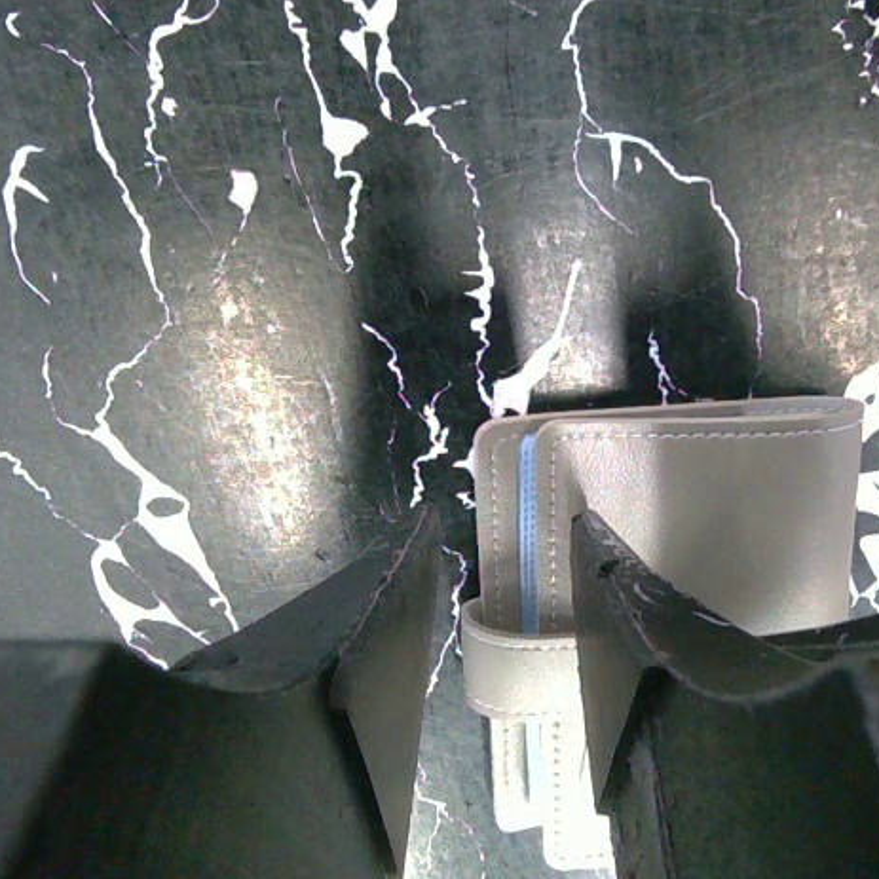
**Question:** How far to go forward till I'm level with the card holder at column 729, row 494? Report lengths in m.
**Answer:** 0.007 m

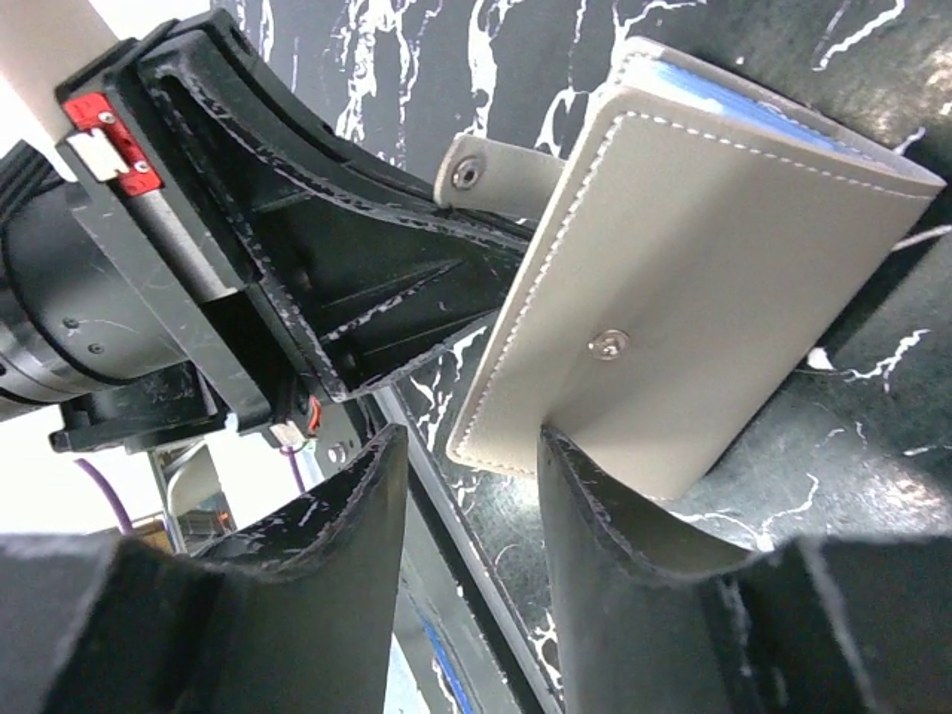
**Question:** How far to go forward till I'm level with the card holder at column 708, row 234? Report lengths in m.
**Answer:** 0.012 m

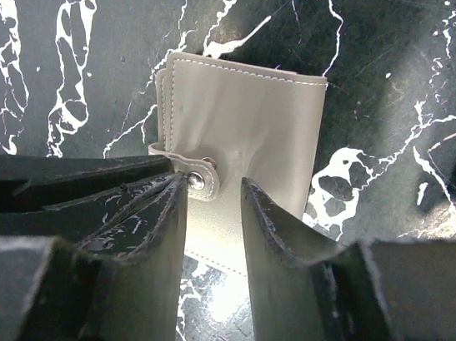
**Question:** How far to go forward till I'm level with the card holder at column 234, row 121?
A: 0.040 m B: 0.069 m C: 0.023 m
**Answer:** C

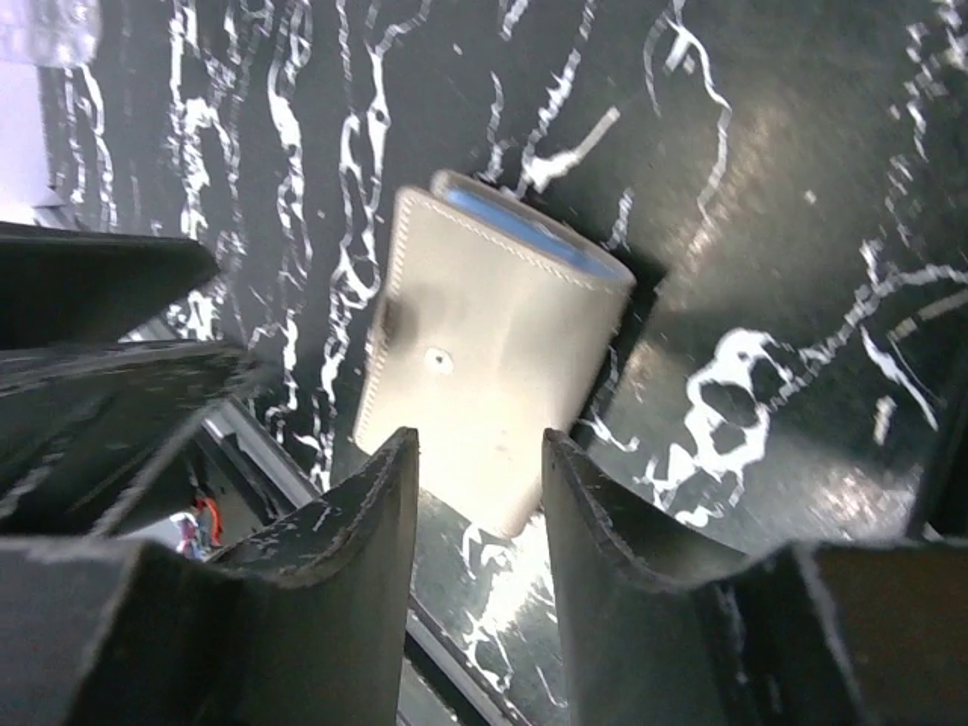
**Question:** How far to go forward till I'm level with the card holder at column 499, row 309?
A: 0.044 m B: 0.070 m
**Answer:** A

